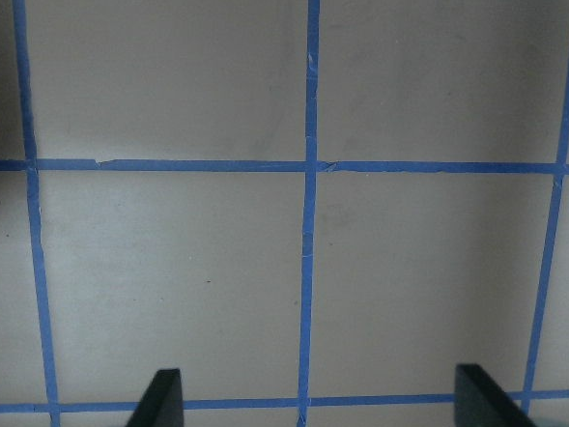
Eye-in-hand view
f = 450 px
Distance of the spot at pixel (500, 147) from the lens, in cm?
~42 centimetres
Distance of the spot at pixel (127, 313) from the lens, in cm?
~42 centimetres
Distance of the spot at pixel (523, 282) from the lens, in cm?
~45 centimetres
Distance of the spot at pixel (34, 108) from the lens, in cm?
~38 centimetres
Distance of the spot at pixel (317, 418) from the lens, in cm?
~46 centimetres
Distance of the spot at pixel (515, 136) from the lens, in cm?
~42 centimetres
